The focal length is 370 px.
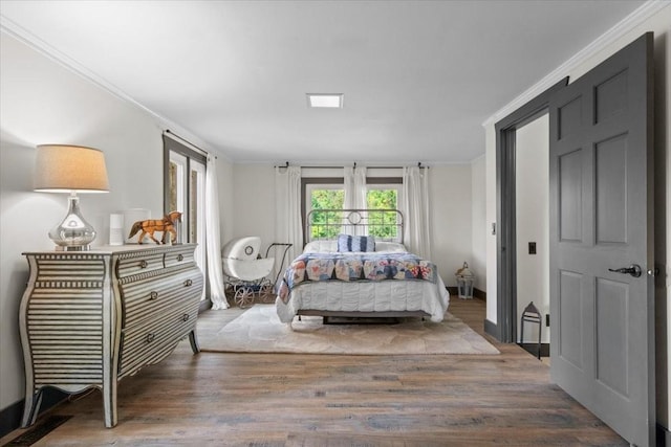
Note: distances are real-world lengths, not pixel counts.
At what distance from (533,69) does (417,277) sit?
2272 millimetres

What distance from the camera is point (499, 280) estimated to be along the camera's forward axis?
3.72 metres

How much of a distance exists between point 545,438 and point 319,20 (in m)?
2.63

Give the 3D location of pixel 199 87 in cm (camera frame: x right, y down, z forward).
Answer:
(-112, -112, 305)

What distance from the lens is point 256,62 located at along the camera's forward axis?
2.59 m

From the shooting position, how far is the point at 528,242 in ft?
12.5

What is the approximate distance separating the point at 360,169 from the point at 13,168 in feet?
16.1

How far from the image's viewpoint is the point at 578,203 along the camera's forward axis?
236 centimetres

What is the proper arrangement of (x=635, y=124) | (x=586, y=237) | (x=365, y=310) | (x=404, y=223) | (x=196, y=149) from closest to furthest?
(x=635, y=124) → (x=586, y=237) → (x=365, y=310) → (x=196, y=149) → (x=404, y=223)

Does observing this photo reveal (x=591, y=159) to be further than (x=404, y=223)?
No

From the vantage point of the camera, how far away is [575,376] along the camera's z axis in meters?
2.41

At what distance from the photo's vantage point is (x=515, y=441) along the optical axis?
6.61 feet

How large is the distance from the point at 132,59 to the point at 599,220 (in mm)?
3170

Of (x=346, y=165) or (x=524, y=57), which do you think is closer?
(x=524, y=57)

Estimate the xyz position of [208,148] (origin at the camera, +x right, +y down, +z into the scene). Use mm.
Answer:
(-1807, -1071, 5262)

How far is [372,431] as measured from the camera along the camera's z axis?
2.10 m

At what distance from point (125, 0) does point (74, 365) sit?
204cm

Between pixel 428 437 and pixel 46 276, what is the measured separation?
2.38m

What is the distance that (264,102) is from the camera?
11.2 ft

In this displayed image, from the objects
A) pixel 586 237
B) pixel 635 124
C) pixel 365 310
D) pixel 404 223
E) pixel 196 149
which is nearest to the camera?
pixel 635 124

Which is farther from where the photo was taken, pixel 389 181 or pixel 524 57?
pixel 389 181

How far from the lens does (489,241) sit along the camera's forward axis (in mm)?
4027

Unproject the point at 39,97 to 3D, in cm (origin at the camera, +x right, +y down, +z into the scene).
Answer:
(-189, -80, 237)
